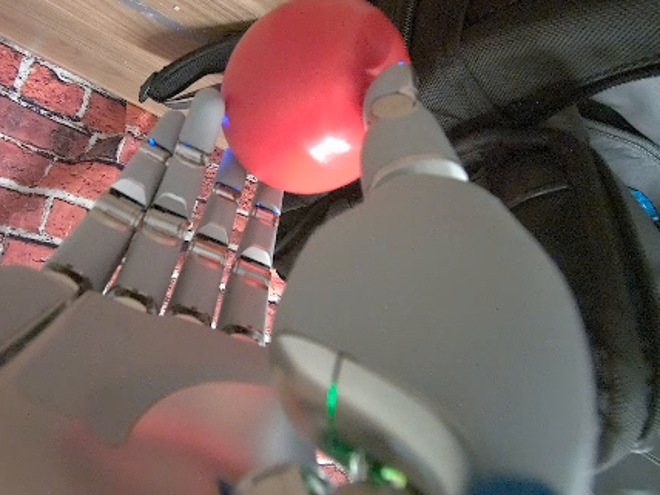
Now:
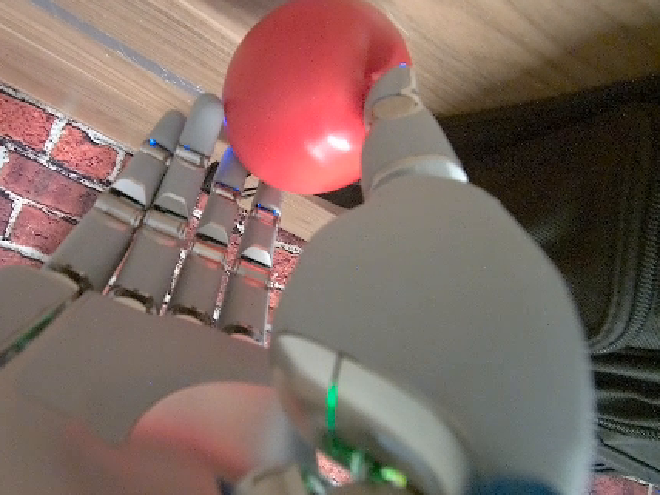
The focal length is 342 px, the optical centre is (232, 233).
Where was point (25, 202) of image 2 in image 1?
[0, 137]
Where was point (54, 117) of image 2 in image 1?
[22, 56]
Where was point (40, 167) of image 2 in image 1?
[12, 103]
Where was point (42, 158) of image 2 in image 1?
[13, 94]
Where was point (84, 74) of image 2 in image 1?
[43, 1]
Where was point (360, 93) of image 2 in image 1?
moved
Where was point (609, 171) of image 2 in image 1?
[393, 4]
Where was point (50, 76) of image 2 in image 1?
[13, 7]
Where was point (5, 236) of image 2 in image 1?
out of view
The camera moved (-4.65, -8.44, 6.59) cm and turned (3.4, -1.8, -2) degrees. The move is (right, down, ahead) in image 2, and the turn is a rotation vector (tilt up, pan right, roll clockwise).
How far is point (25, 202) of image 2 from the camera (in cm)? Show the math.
Match in image 1: (0, 137)
Lens distortion: small, but non-square pixels can throw off triangulation
Estimated depth ≈ 53.1 cm
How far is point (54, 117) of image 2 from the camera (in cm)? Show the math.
Match in image 1: (22, 56)
Lens distortion: small, but non-square pixels can throw off triangulation
Estimated depth ≈ 53.3 cm
